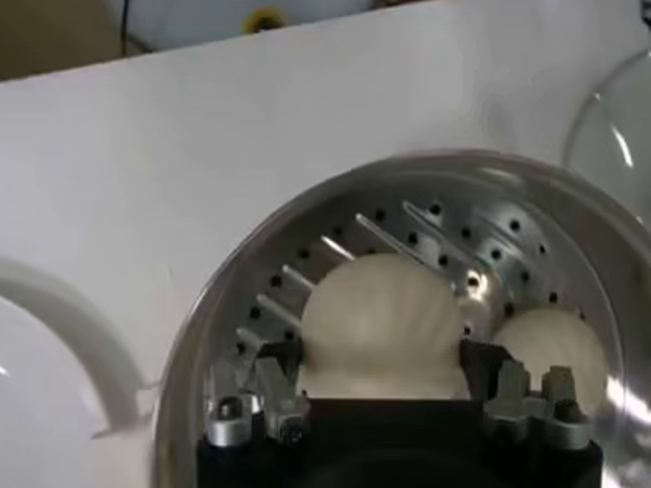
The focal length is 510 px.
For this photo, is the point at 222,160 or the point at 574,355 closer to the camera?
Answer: the point at 574,355
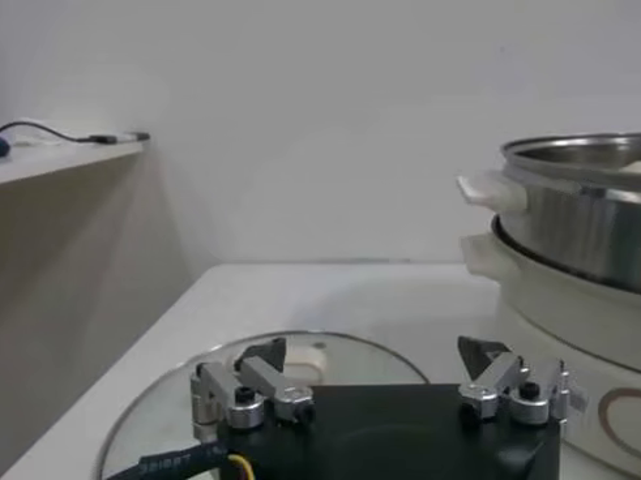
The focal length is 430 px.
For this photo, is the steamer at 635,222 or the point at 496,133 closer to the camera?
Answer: the steamer at 635,222
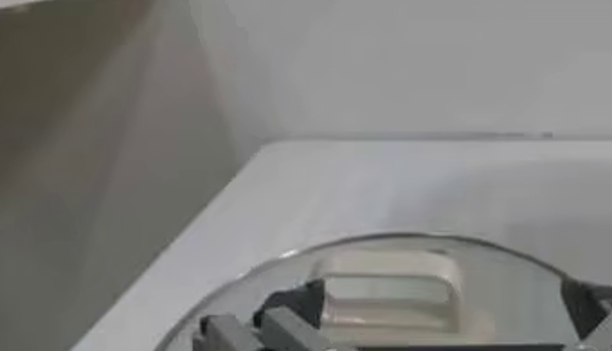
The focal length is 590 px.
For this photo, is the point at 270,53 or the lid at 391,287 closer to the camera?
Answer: the lid at 391,287
